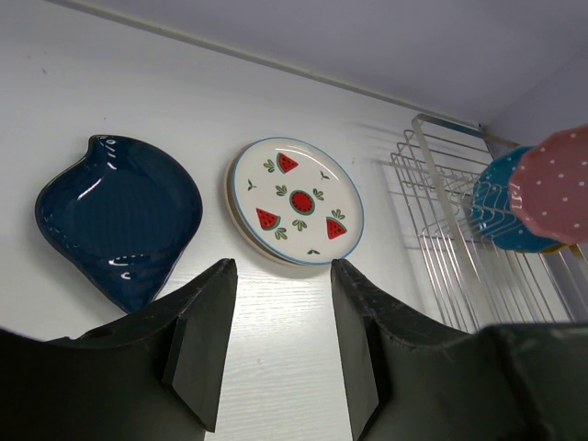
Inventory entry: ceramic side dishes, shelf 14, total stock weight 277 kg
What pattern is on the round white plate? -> It is decorated with red watermelon shapes and small green leaves.
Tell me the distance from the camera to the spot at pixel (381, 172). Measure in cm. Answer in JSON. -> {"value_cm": 65.2}
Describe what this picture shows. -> A black gripper is held above a white surface with a dark blue dish, a stack of plates, and a wire rack holding more dishes.
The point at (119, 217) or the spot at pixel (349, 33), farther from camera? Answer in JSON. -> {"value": "spot at pixel (349, 33)"}
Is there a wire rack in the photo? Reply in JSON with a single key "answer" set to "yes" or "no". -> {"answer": "yes"}
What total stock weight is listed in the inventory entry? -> The listed total stock weight is 277 kg.
